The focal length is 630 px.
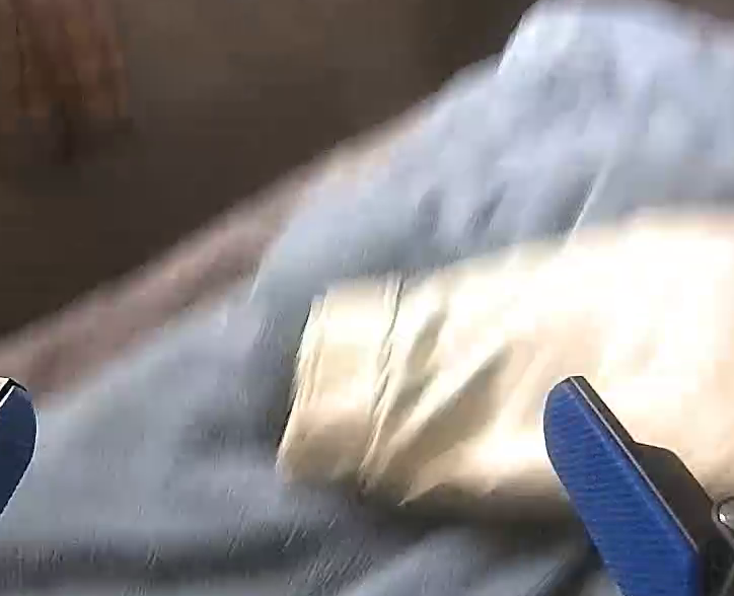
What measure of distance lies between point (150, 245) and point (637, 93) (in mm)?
1145

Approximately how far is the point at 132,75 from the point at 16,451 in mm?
1340

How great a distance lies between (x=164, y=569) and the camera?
0.783ft

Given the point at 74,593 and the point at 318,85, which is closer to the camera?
the point at 74,593

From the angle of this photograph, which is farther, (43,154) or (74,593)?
(43,154)

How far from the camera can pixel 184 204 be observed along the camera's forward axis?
1.444 metres

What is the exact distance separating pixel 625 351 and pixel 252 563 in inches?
7.02

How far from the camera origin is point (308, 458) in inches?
10.89

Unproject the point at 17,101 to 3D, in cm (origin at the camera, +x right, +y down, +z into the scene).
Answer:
(-69.3, -37.9, 106.0)

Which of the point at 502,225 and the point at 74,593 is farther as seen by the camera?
the point at 502,225

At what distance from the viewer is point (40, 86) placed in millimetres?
1081

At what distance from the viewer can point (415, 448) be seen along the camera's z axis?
258 mm

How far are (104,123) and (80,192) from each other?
0.178 metres

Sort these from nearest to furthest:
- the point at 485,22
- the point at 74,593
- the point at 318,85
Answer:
the point at 74,593, the point at 318,85, the point at 485,22

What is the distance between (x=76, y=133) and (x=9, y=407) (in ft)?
4.052

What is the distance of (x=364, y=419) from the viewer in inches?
10.79

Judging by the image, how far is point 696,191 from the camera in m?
0.359

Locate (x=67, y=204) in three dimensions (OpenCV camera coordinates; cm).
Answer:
(-64.6, -19.3, 123.2)

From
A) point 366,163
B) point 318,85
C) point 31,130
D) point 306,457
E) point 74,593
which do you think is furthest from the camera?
point 318,85

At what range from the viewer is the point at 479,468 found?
0.242m

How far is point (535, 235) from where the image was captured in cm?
37.5

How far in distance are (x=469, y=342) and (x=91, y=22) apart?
1141mm

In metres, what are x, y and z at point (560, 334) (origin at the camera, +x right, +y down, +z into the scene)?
(0.087, 0.018, 0.274)
